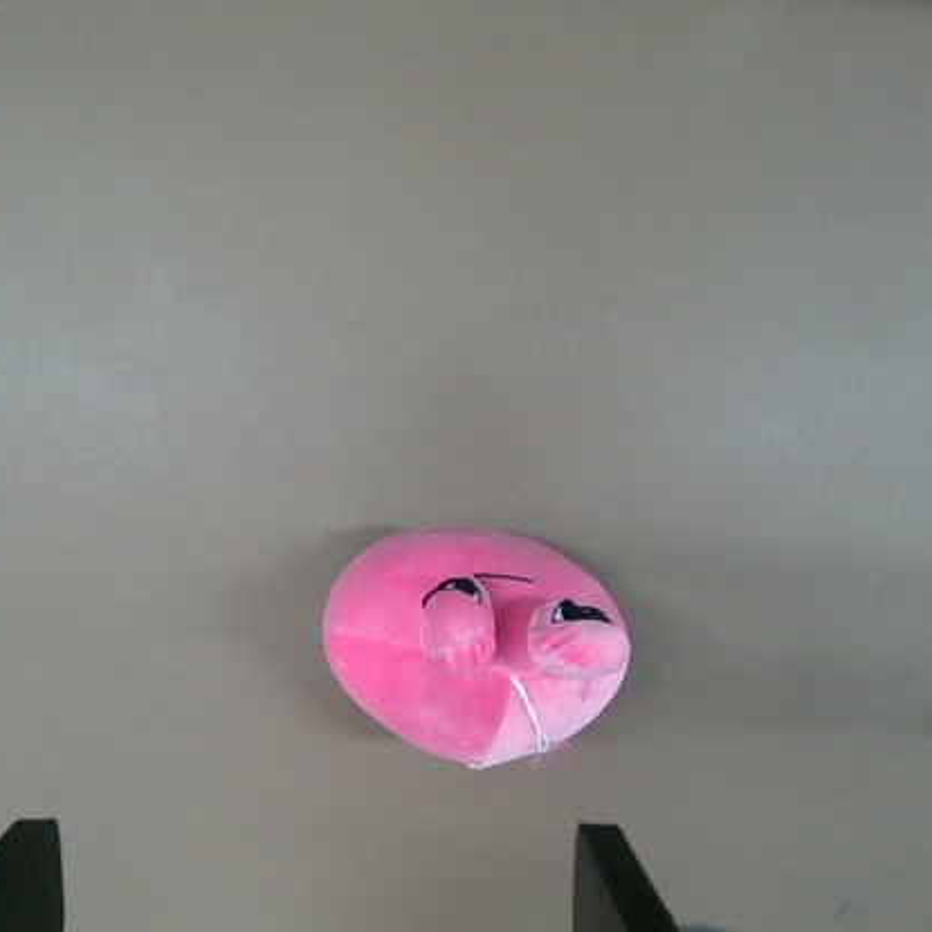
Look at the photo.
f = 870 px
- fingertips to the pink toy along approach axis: 29 centimetres
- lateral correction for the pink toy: right
